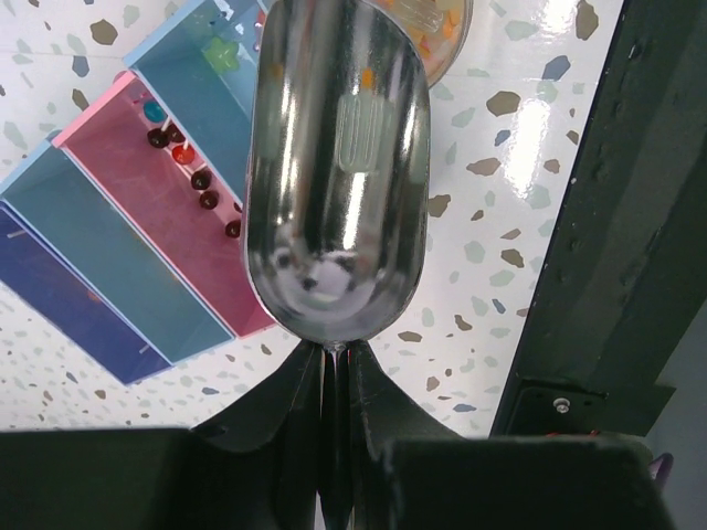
<question>Which is the closer of the two, the surface at (253, 188) or the surface at (590, 331)?</question>
<answer>the surface at (253, 188)</answer>
<question>What's the distance from my viewpoint to the surface at (574, 209)?</question>
<answer>11.1 inches</answer>
<question>Which is farther from the spot the photo was taken from, the surface at (664, 104) or the surface at (637, 256)?</question>
<answer>the surface at (637, 256)</answer>
<question>What distance is the surface at (208, 162) from the camera at?</question>
<answer>9.1 inches</answer>
<question>Tell me the distance from the camera to the surface at (571, 307).</question>
<answer>12.8 inches</answer>
